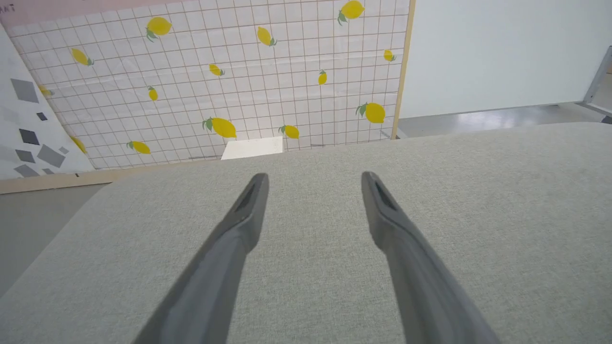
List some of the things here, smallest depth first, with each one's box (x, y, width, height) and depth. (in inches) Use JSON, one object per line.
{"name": "lemon print curtain", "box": [8, 0, 401, 169], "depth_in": 30.1}
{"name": "white partition panel", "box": [400, 0, 212, 118], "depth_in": 39.1}

